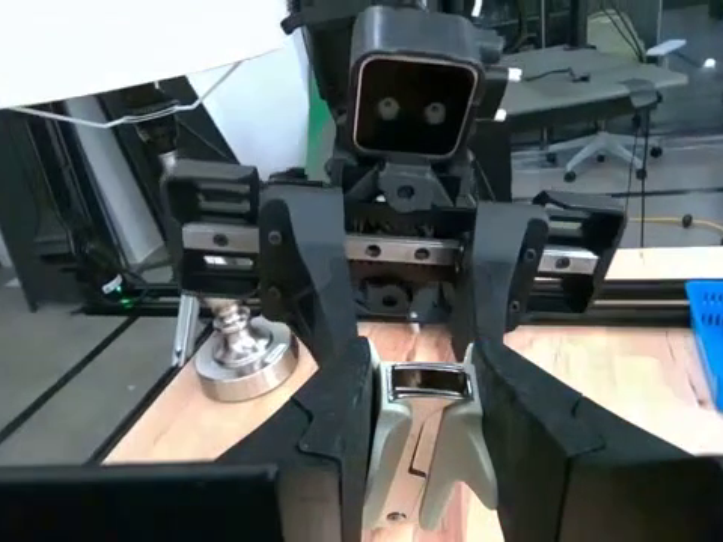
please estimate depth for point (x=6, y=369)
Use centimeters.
239.0
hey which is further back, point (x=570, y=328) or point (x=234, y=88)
point (x=234, y=88)
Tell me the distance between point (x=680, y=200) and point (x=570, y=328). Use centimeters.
253.3
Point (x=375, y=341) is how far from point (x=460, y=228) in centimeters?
45.8
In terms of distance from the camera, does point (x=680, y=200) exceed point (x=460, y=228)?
Yes
